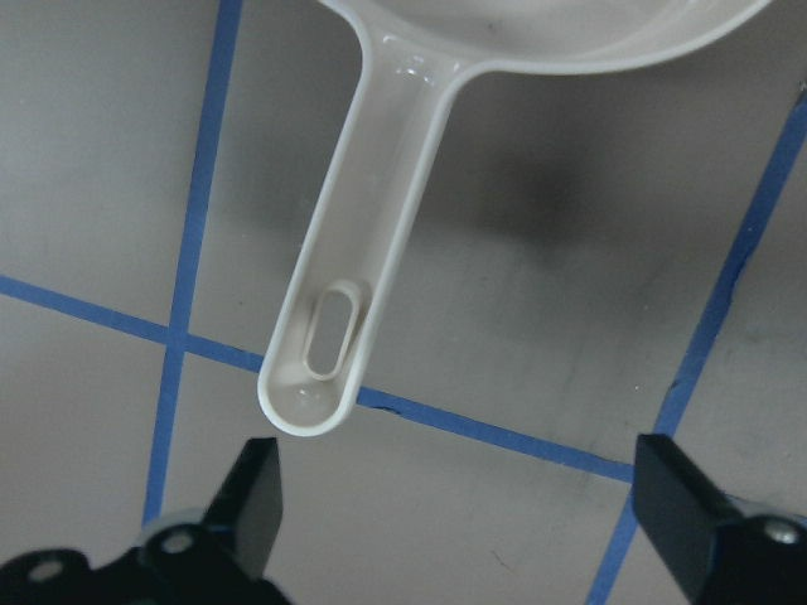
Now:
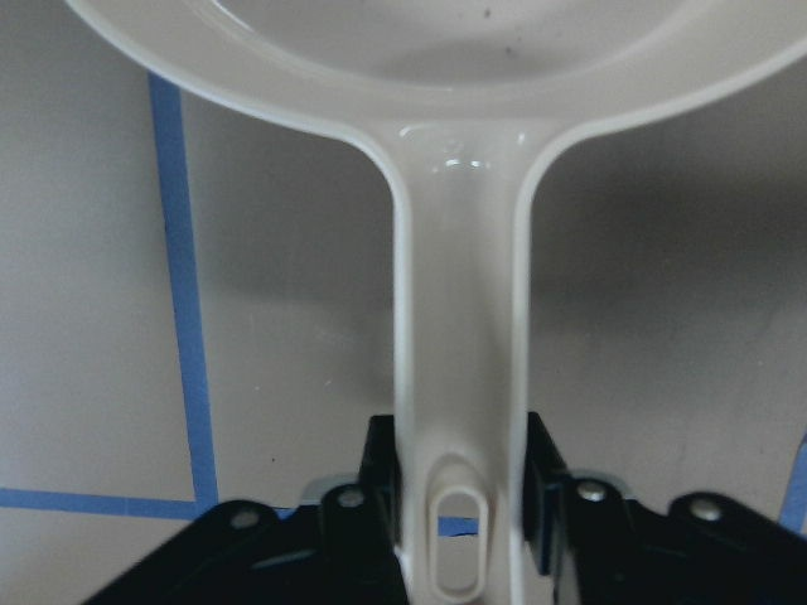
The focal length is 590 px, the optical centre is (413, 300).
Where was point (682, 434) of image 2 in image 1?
[575, 357]
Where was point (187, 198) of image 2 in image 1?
[229, 67]
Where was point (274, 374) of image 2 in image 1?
[259, 229]
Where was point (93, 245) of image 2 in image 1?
[148, 88]
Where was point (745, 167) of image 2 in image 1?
[659, 139]
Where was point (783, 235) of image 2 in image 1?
[680, 202]
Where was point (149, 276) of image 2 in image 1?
[183, 124]
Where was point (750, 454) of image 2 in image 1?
[627, 389]
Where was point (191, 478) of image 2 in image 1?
[170, 304]
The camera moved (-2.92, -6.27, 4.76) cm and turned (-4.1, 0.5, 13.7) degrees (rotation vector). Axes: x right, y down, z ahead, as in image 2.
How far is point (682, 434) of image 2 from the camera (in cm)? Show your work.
Same point in image 1: (575, 357)
Lens distortion: small
Corrected for the turn = (575, 357) rotated by (4.1, -0.5, -13.7) degrees = (573, 276)
Disparity in y = 276 - 434 = -158 px
Pixels from centre = 276 - 300 = -24 px
Depth = (focal length × move down - pixels from centre × move ahead) / disparity = (590 × (-6.27) - (-24) × 4.76) / (-158) = (-3699.3 - (-114.24)) / (-158) = -3585.06 / (-158) = 22.7 cm
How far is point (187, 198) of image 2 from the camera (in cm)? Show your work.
Same point in image 1: (229, 67)
Lens distortion: small
Corrected for the turn = (229, 67) rotated by (4.1, -0.5, -13.7) degrees = (161, 70)
Disparity in y = 70 - 198 = -128 px
Pixels from centre = 70 - 300 = -230 px
Depth = (focal length × move down - pixels from centre × move ahead) / disparity = (590 × (-6.27) - (-230) × 4.76) / (-128) = (-3699.3 - (-1094.8)) / (-128) = -2604.5 / (-128) = 20.3 cm
